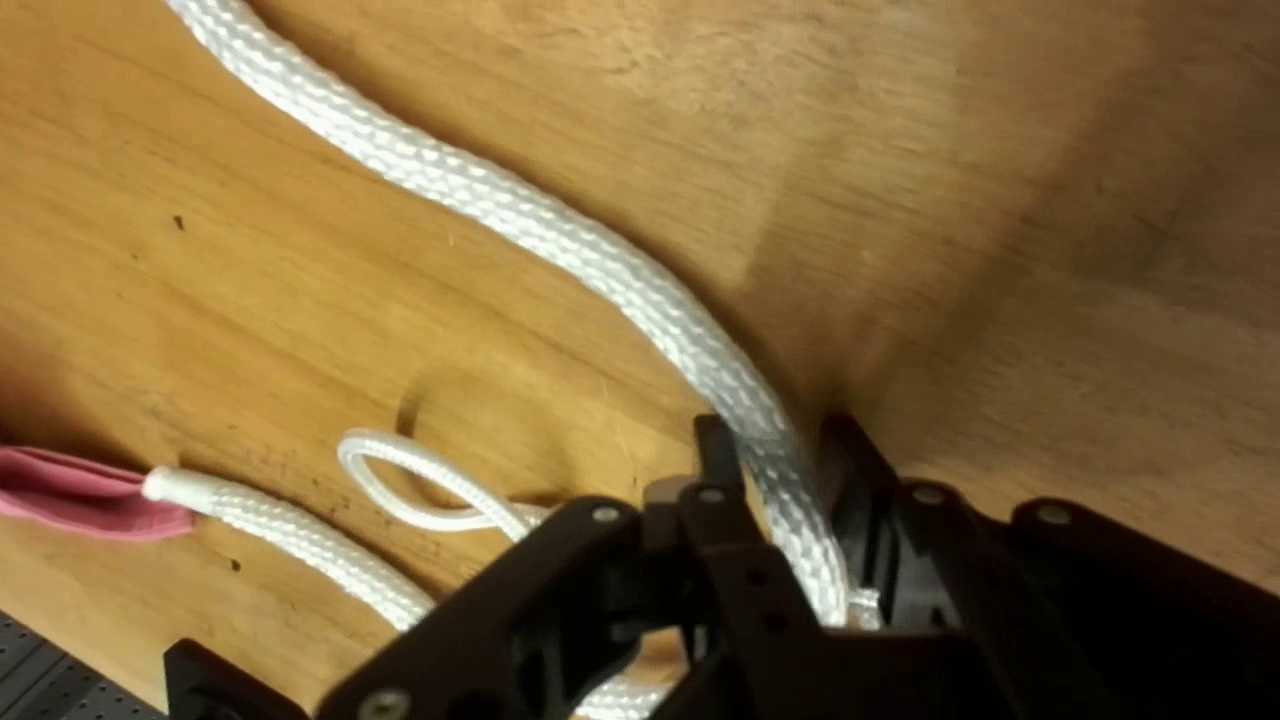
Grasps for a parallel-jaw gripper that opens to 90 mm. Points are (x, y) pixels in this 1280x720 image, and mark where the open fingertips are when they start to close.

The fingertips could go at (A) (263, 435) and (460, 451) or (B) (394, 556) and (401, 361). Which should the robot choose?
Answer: B

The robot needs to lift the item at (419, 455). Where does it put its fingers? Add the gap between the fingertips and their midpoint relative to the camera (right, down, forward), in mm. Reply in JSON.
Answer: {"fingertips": [[433, 548], [445, 416]], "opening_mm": 55, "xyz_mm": [-63, 38, 228]}

